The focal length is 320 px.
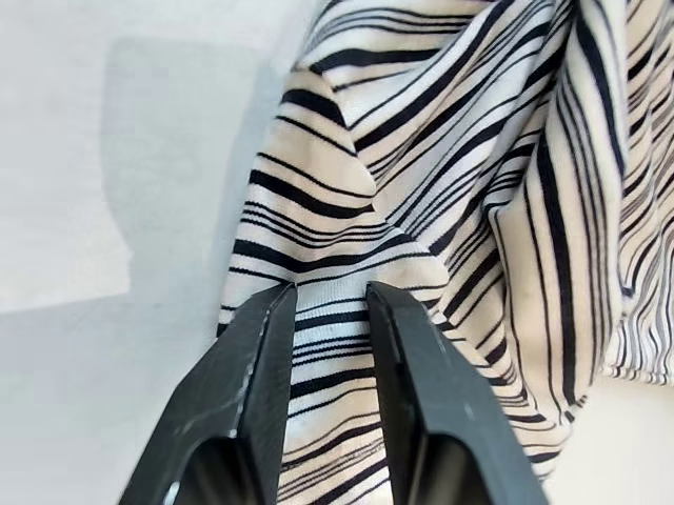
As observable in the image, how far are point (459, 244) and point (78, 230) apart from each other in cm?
11.4

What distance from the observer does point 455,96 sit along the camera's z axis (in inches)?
3.91

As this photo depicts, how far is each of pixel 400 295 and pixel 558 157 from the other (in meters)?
0.066

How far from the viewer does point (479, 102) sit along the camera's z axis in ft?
0.328

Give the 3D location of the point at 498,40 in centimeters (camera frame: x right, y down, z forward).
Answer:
(5.0, -7.1, 9.8)

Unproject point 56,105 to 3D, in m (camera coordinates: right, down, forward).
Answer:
(-0.066, -0.039, 0.074)

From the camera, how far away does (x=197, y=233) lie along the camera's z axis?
92 millimetres

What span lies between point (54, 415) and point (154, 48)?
3.98 inches

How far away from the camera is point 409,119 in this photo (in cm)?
9.7

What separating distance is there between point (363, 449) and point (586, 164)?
0.114 m

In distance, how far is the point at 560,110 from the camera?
97 mm

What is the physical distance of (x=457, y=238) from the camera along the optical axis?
0.113m

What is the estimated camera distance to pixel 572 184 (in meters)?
0.098

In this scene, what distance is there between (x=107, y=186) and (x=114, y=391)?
0.057 metres

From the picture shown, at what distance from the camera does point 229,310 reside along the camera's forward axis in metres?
0.097

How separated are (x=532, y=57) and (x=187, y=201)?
0.367 ft

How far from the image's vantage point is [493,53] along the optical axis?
0.098m

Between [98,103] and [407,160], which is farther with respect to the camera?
[407,160]

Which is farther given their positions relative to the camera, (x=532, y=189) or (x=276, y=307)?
(x=532, y=189)

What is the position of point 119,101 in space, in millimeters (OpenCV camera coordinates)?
(-54, -43, 80)

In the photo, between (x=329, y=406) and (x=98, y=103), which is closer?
(x=98, y=103)
